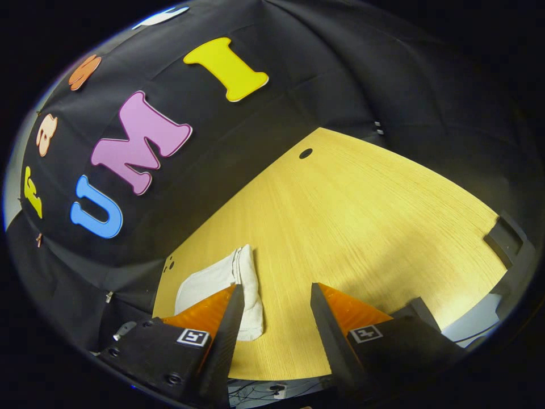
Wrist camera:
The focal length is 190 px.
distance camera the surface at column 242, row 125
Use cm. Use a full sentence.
The surface at column 242, row 125 has a depth from the camera of 60 centimeters.
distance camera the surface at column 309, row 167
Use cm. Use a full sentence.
The surface at column 309, row 167 has a depth from the camera of 53 centimeters.
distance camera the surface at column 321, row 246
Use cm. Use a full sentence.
The surface at column 321, row 246 has a depth from the camera of 32 centimeters.
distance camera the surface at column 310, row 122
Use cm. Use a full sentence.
The surface at column 310, row 122 has a depth from the camera of 67 centimeters.
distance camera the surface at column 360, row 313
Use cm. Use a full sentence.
The surface at column 360, row 313 has a depth from the camera of 9 centimeters.
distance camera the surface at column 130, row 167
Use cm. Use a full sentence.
The surface at column 130, row 167 has a depth from the camera of 54 centimeters.
